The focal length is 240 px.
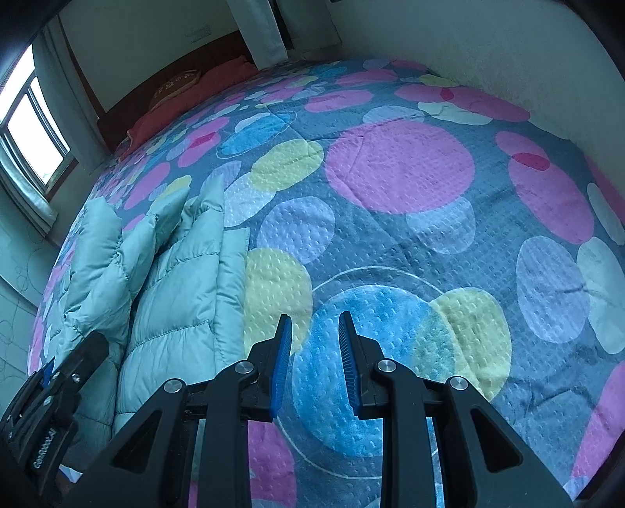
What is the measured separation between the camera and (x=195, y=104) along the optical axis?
97.8 cm

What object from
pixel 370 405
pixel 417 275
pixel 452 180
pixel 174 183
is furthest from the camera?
pixel 174 183

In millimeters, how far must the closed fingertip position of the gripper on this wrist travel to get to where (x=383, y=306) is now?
54

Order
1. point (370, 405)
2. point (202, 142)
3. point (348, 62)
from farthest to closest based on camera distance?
point (348, 62)
point (202, 142)
point (370, 405)

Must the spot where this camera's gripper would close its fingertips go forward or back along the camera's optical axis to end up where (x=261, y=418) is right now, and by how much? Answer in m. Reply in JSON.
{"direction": "back", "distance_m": 0.067}

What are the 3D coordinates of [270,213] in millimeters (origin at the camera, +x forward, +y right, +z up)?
(237, -47, 49)

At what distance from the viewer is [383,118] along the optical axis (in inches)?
11.18

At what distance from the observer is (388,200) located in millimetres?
201

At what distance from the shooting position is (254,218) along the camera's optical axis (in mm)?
242

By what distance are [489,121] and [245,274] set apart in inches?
14.75

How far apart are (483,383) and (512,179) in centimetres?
19.7

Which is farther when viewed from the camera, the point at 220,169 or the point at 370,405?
the point at 220,169

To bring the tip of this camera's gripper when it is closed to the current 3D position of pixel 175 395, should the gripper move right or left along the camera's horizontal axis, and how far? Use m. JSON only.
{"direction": "left", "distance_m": 0.046}

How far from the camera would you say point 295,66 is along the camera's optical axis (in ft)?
2.736

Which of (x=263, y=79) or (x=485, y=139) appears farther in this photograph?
(x=263, y=79)

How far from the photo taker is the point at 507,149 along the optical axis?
0.634 feet

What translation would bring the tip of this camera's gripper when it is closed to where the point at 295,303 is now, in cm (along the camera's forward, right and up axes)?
(4.7, -1.7, 0.6)

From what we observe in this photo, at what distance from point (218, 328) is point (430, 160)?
253 millimetres

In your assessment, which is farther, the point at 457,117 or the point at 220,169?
the point at 220,169

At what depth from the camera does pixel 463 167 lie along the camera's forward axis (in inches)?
7.74

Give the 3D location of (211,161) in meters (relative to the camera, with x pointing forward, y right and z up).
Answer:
(0.376, -0.189, 0.181)

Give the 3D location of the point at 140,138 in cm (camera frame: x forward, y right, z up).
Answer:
(98.8, -104.3, 73.6)

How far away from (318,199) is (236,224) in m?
0.093

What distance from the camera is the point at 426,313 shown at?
0.145 meters

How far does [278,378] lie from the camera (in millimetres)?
77

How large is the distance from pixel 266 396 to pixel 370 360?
38 millimetres

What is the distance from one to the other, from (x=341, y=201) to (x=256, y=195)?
0.107 metres
